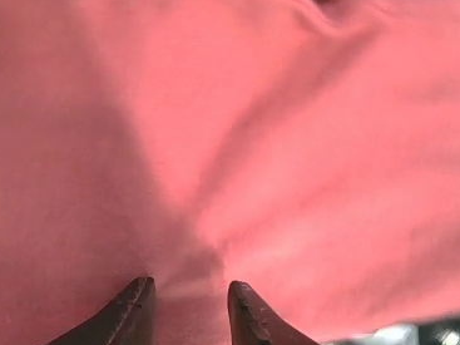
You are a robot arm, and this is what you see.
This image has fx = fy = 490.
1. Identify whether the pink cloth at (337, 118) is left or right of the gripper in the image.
right
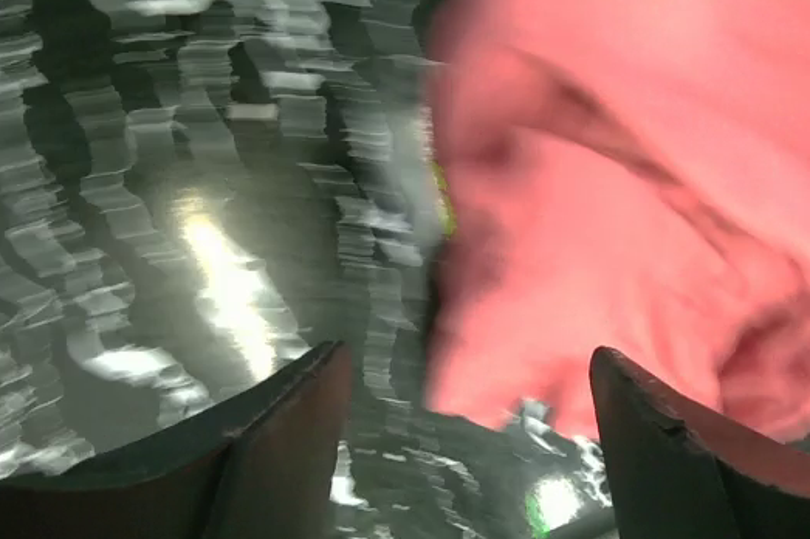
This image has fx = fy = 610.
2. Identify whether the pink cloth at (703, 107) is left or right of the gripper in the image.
right
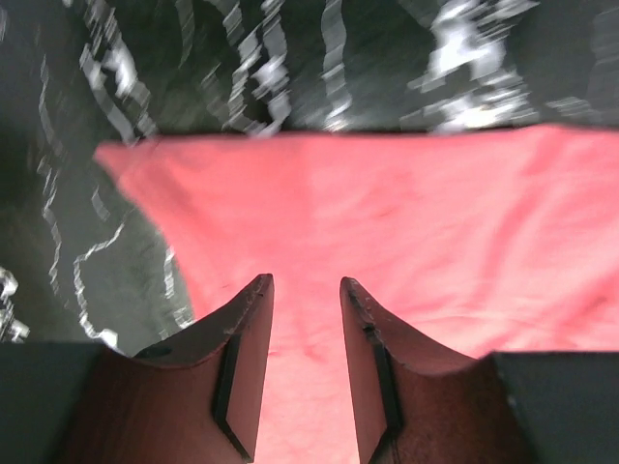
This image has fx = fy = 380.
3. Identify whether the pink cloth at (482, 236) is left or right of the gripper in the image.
right
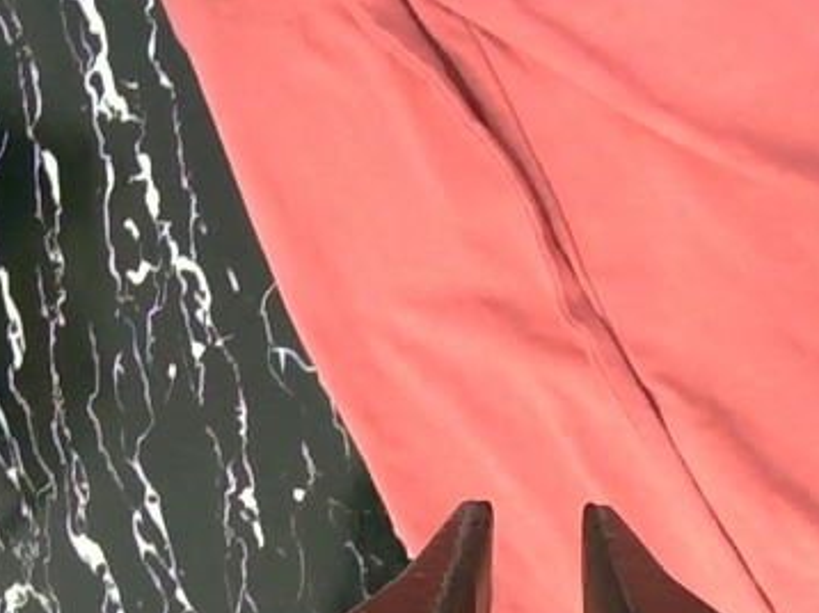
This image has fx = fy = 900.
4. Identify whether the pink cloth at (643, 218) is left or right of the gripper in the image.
right
